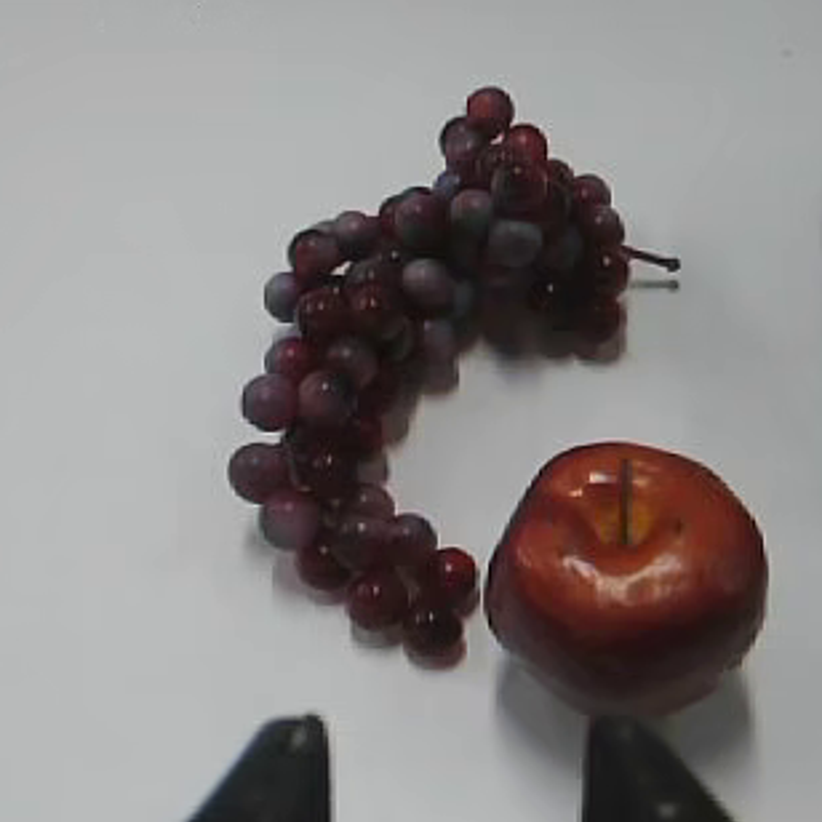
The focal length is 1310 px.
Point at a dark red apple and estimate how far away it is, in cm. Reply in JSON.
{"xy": [631, 572], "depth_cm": 32.4}
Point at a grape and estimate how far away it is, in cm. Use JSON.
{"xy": [412, 353], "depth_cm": 46.4}
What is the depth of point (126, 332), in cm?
49.0
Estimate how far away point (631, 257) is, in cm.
50.7
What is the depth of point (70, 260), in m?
0.518
